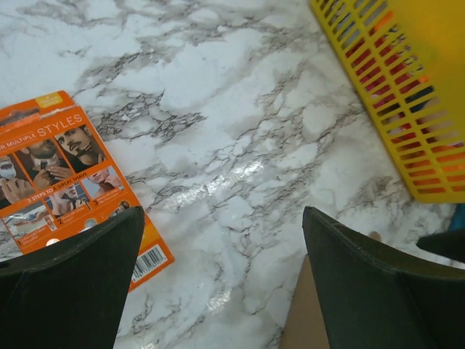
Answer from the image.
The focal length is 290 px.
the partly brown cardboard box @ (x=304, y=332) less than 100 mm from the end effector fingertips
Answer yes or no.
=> no
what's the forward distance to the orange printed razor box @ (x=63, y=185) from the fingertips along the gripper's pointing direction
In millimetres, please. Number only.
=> 73
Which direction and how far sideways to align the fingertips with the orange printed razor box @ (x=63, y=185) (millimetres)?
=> 144 to the left
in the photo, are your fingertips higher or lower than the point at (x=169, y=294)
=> higher
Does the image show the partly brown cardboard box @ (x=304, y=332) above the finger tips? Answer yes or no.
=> no
